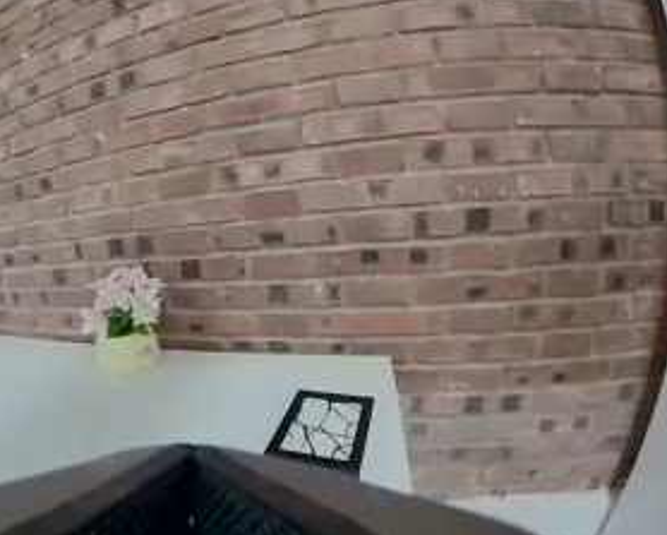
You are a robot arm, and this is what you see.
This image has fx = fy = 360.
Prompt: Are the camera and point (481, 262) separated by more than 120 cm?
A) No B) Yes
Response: A

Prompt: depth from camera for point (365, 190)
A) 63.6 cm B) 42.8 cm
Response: A

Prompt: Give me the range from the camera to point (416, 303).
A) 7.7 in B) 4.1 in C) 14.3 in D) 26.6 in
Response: D

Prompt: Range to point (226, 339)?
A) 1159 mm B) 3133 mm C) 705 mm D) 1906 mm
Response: C

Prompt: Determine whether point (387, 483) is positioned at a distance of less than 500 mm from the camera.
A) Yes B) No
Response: A

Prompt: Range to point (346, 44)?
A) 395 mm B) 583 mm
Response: B

